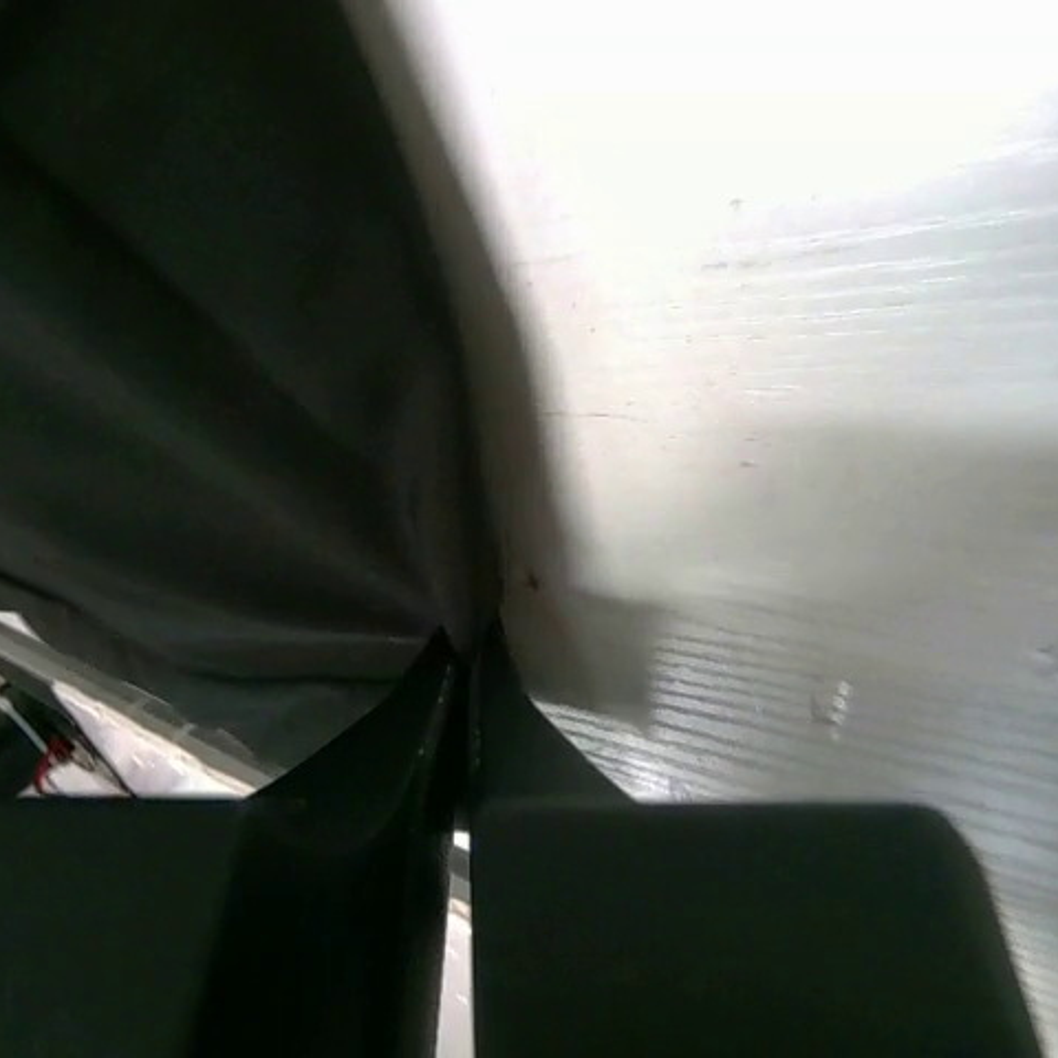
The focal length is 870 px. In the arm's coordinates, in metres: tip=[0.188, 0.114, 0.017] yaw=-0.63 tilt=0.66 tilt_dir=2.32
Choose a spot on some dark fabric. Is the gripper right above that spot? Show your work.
Dark fabric: at (133, 384)
Spot straight below the gripper: (499, 611)
Error right in the image: about -0.072 m
Error up in the image: about 0.027 m
Image right, in the arm's axes = (cos(yaw), sin(yaw)) = (cos(-0.63), sin(-0.63)) = (0.808, -0.589)
Image up, in the arm's axes = (-sin(yaw), cos(yaw)) = (0.589, 0.808)
Move = error right * image right + error up * image up = -0.072 * (0.808, -0.589) + 0.027 * (0.589, 0.808) = (-0.042, 0.064) m
New position = tip + move = (0.188, 0.114) + (-0.042, 0.064) = (0.146, 0.178) m
Length of the move = sqrt((-0.042)^2 + 0.064^2) = 0.077 m
Lined up (within 0.02 m)? 0.077 >= 0.02, so no
